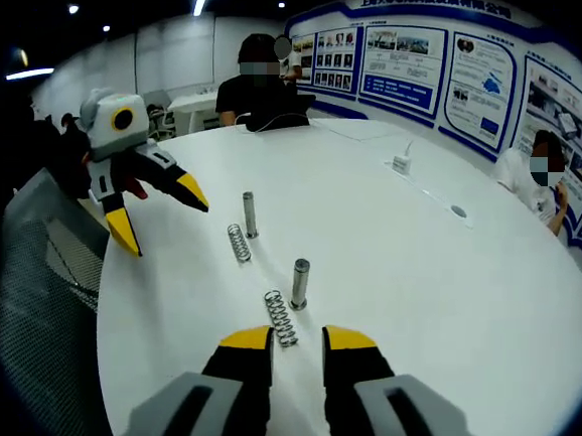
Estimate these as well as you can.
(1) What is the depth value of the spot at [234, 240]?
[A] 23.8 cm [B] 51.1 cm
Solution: A
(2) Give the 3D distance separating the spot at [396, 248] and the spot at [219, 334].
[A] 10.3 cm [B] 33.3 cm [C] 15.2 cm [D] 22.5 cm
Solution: D
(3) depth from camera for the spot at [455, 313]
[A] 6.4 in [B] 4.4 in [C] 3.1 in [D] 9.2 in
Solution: A
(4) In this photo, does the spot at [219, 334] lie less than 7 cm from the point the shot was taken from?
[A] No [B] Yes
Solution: A
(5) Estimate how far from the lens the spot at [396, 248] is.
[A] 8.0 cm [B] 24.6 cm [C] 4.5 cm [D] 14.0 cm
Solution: B
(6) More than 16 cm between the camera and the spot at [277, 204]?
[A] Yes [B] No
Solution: A
